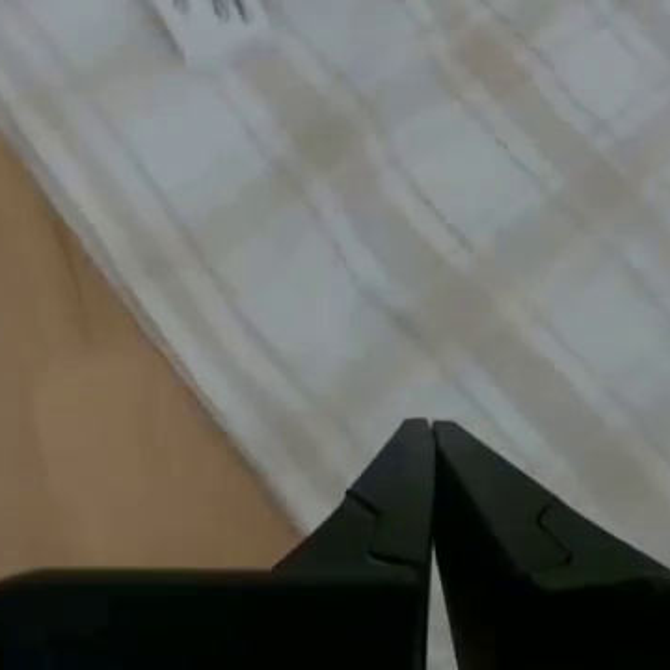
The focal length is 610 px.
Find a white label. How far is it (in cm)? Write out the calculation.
Location: (209, 38)
Edge pixels: (172, 32), (263, 32)
Apparent span = 263 − 172 = 91 px
True span ≈ 3.4 cm
Distance from the camera = focal length × true span ÷ apparent span = 610 × 3.4 ÷ 91 = 22.8 cm
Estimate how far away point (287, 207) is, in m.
0.21
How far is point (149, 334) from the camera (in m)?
0.19
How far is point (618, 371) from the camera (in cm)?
19.8
